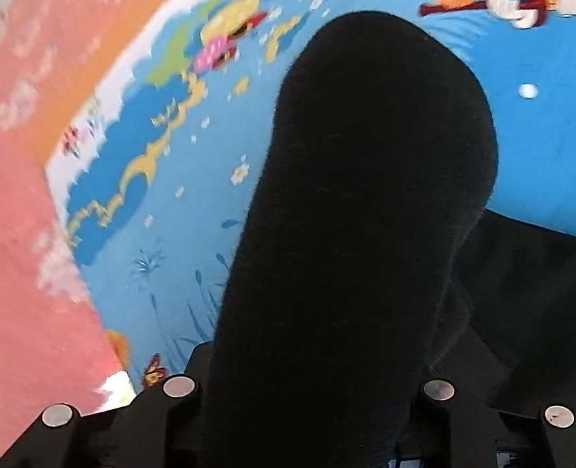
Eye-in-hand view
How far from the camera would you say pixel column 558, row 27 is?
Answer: 25.1 centimeters
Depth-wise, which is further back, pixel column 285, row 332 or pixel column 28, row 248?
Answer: Pixel column 28, row 248
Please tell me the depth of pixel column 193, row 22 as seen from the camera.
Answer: 48.2 centimeters
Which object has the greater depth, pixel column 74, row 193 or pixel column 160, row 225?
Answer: Pixel column 74, row 193
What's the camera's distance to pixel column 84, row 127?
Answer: 53.6 centimeters
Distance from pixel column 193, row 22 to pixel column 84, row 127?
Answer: 22.4 centimeters
